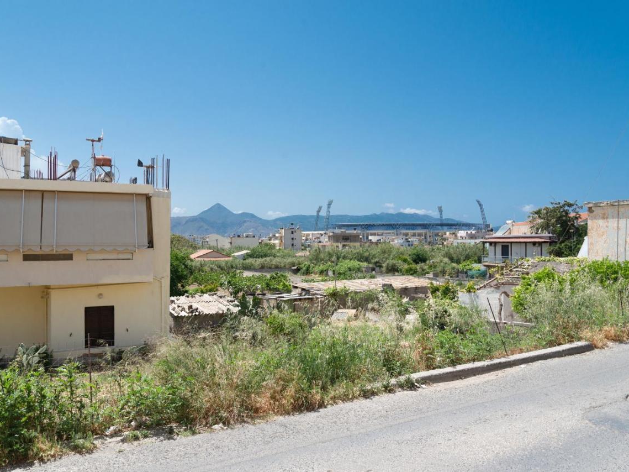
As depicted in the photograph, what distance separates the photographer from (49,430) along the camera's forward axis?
12.0ft

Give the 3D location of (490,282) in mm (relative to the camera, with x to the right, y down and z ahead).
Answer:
(8485, 2235, 22015)

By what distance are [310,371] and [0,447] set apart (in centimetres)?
275

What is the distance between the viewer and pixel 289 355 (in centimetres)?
495

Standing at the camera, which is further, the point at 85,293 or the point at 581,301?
the point at 85,293

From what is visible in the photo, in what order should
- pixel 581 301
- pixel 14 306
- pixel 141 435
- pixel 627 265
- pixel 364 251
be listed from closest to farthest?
pixel 141 435 → pixel 581 301 → pixel 627 265 → pixel 14 306 → pixel 364 251

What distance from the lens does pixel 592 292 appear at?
754 cm

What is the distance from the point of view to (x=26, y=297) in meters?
13.5

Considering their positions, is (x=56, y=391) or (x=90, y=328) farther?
(x=90, y=328)

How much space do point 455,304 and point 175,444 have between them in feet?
18.8

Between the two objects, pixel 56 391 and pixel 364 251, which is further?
pixel 364 251

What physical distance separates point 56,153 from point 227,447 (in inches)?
553

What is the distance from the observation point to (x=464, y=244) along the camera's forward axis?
77660 millimetres

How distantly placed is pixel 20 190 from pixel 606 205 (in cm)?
1762

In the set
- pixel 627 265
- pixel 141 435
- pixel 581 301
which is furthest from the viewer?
pixel 627 265

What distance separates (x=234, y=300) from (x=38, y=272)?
29.6 ft

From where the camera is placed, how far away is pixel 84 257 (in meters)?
12.9

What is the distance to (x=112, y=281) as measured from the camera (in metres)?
13.2

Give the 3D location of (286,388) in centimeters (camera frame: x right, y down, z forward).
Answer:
(-29, 155, 459)

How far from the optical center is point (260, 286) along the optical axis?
34.5 metres

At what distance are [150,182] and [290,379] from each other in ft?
38.7

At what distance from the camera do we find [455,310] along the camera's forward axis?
23.7 feet

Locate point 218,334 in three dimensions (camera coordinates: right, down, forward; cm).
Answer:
(-141, 145, 665)
